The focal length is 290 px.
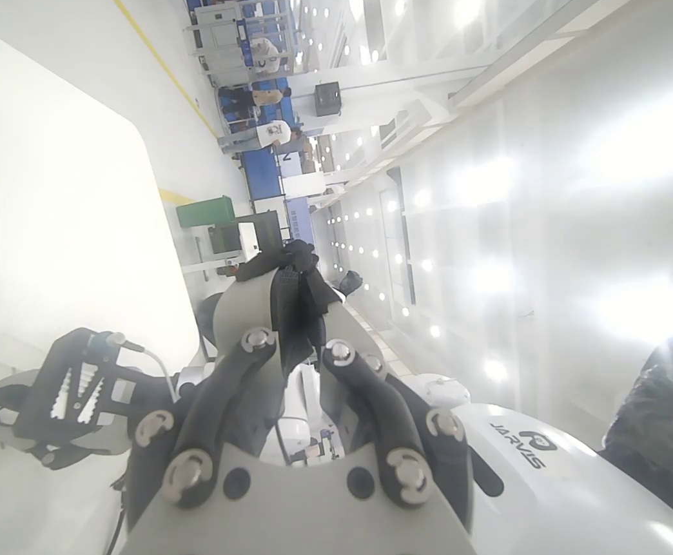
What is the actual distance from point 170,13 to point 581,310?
5.83 m

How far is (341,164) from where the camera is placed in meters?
6.36

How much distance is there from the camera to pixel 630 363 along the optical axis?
3.17 metres

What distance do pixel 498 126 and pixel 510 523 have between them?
465.3 cm

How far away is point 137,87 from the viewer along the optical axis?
2.10 meters

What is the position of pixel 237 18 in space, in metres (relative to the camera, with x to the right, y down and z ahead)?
(-1.453, -3.735, 4.022)

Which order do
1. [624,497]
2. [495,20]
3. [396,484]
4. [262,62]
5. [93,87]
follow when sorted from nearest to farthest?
[396,484]
[624,497]
[93,87]
[495,20]
[262,62]

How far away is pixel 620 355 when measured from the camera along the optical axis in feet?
10.60

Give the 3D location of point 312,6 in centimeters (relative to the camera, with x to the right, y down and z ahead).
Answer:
(-43.7, -459.1, 487.6)

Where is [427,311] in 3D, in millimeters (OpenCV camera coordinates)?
(1697, 663, 5768)

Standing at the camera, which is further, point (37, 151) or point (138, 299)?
point (138, 299)

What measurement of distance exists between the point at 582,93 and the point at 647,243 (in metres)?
1.59

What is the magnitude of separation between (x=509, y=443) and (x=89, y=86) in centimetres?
240.7

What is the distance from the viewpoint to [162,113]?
8.241 ft

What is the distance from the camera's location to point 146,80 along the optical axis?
7.524ft

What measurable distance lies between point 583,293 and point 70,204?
4.29m

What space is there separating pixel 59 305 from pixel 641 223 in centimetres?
407.0

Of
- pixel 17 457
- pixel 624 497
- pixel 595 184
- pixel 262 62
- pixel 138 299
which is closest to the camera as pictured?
pixel 17 457

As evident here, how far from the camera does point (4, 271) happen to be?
276mm

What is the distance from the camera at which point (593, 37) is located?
301.2 cm

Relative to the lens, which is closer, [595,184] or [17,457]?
[17,457]

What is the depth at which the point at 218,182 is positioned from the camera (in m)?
4.12

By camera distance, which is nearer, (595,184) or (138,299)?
(138,299)
